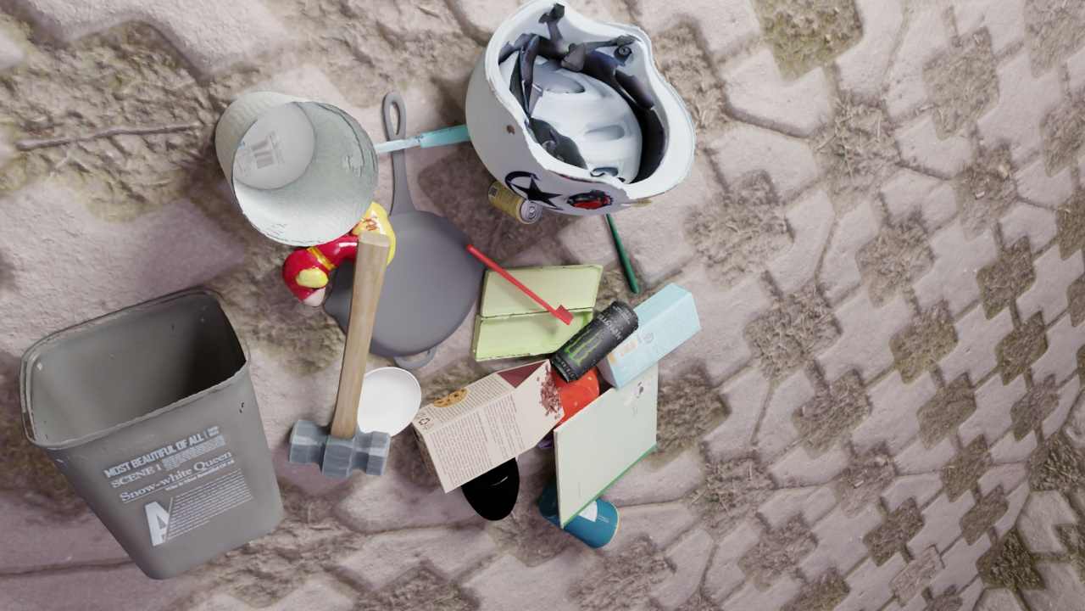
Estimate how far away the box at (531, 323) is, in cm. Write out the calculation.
Opposite edges: (476, 315), (593, 315)
Physical span ≈ 16.3 cm
Apparent span = 593 - 476 = 117 px
Focal length ≈ 780 px
Distance from the camera = focal length × physical span / apparent span = 780 × 16.3 / 117 = 108.7 cm
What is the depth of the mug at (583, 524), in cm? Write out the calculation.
Opposite edges: (543, 490), (615, 533)
Physical span ≈ 13.4 cm
Apparent span = √((615 - 543)² + (533 - 490)²) = 84 px
Distance from the camera = focal length × physical span / apparent span = 780 × 13.4 / 84 = 124.4 cm
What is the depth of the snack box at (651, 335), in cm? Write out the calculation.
Opposite edges: (598, 369), (693, 299)
Physical span ≈ 18.0 cm
Apparent span = √((693 - 598)² + (369 - 299)²) = 118 px
Distance from the camera = focal length × physical span / apparent span = 780 × 18.0 / 118 = 119.0 cm
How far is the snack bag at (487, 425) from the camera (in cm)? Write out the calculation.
Opposite edges: (422, 455), (557, 390)
Physical span ≈ 20.6 cm
Apparent span = √((557 - 422)² + (455 - 390)²) = 150 px
Distance from the camera = focal length × physical span / apparent span = 780 × 20.6 / 150 = 107.1 cm
